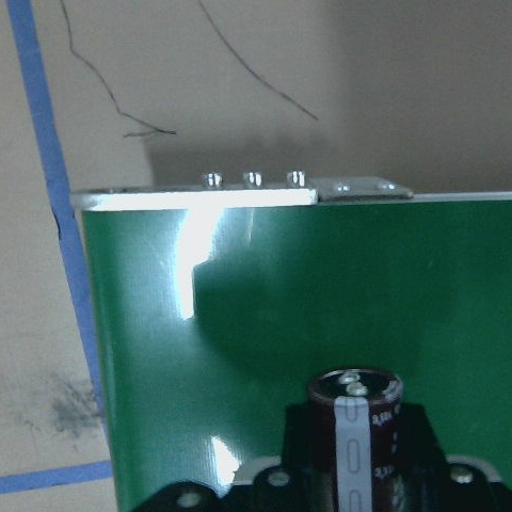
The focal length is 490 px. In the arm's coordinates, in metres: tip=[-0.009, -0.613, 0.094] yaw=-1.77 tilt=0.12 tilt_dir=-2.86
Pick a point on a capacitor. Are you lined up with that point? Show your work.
Capacitor: pixel (353, 400)
Where the gripper would land: (353, 434)
Error right in the image ≈ -0.002 m
Error up in the image ≈ 0.021 m
Image right, in the arm's axes = (cos(yaw), sin(yaw)) = (cos(-1.77), sin(-1.77)) = (-0.198, -0.980)
Image up, in the arm's axes = (-sin(yaw), cos(yaw)) = (0.980, -0.198)
Move = error right × image right + error up × image up = -0.002 × (-0.198, -0.980) + 0.021 × (0.980, -0.198) = (0.021, -0.002) m
Goal = tip + move = (-0.009, -0.613) + (0.021, -0.002) = (0.012, -0.615) m
Length of the move = √(0.021² + (-0.002)²) = 0.021 m
Lined up (within 0.02 m)? 0.021 ≥ 0.02, so no
